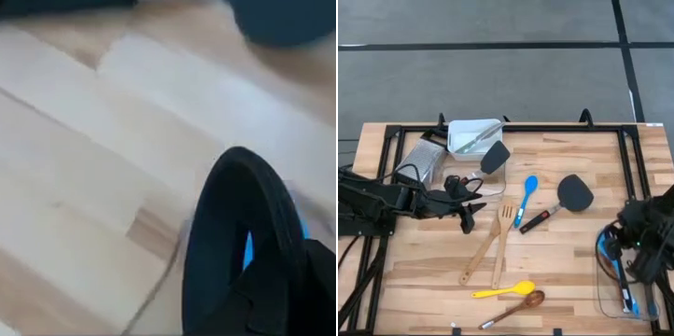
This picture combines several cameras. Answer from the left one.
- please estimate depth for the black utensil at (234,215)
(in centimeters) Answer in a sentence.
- It's roughly 15.1 cm from the lens.
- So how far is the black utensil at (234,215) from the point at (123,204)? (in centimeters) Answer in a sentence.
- They're about 14.5 cm apart.
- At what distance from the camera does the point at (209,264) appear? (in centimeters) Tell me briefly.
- Looks like 16.3 cm.
